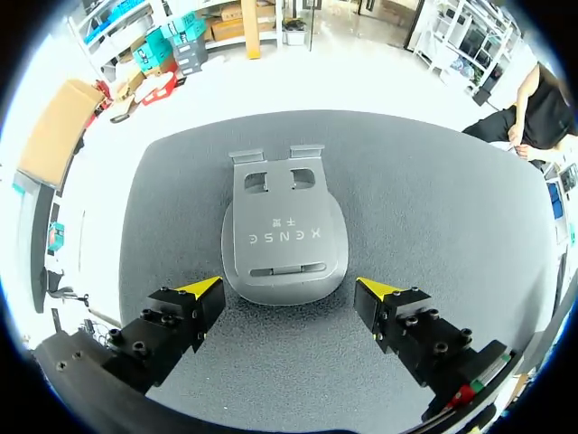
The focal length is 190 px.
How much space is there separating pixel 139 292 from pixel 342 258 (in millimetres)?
160

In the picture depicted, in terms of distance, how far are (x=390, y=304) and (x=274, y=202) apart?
0.265ft

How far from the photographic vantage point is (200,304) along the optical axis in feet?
0.240

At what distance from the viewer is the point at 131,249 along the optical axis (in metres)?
0.119

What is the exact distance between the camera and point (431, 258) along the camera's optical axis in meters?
0.118

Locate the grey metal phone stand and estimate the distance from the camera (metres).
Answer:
(284,237), 0.104 metres

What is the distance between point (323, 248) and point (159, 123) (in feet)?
5.306

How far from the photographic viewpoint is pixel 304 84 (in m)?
1.211

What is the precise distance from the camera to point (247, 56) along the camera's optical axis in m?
1.385

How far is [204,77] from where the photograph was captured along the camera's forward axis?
1287 millimetres

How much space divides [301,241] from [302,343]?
6.8 cm

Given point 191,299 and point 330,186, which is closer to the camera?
point 191,299

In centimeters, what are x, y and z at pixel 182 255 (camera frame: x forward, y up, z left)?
(11.9, -3.1, 7.7)

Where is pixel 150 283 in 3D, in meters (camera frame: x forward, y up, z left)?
(0.111, -0.055, 0.109)

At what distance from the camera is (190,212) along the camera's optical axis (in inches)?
5.10

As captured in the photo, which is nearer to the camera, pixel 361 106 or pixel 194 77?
pixel 361 106

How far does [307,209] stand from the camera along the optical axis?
0.109 m

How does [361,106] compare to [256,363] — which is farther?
[361,106]
